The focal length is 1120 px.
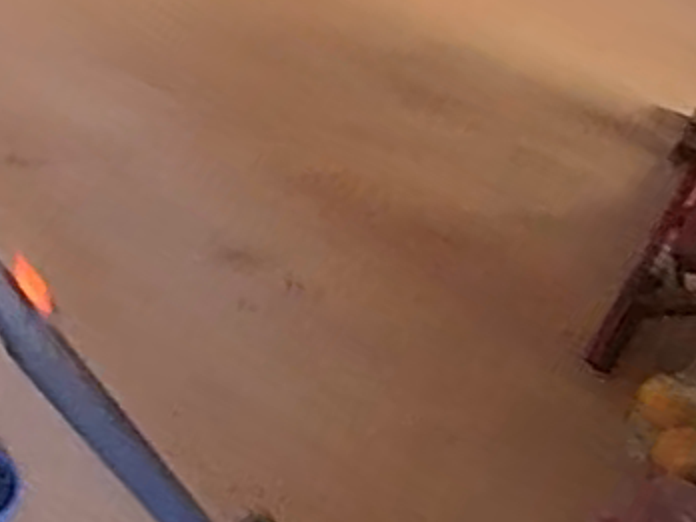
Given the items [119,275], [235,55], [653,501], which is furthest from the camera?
[235,55]

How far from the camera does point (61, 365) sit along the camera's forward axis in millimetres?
696

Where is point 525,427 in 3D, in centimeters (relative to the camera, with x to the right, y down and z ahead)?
(19.9, 18.6, 127.8)

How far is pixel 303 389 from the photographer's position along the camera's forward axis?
4.227 ft

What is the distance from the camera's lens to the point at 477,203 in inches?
56.12

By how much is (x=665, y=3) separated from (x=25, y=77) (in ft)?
2.98

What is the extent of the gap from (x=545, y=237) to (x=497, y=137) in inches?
6.07

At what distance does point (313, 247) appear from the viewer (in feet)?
4.50

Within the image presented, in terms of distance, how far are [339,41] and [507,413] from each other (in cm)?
54.7

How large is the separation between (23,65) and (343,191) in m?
0.47

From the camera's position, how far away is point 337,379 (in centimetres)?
129.7

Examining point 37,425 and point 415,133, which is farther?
point 415,133

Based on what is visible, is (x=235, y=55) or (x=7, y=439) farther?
(x=235, y=55)

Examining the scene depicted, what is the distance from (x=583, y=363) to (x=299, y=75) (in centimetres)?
51.6

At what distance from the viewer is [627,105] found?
1493mm

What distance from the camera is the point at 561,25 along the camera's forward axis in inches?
61.13

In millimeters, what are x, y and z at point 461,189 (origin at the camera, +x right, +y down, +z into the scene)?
(144, -92, 1431)

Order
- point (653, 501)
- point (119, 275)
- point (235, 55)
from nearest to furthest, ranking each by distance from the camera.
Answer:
point (653, 501), point (119, 275), point (235, 55)

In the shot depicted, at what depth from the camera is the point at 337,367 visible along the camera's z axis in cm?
130.5

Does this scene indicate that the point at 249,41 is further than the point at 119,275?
Yes

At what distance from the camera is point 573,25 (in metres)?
1.56

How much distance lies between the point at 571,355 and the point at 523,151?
0.29m

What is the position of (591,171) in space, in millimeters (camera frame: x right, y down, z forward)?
(316, -118, 1466)
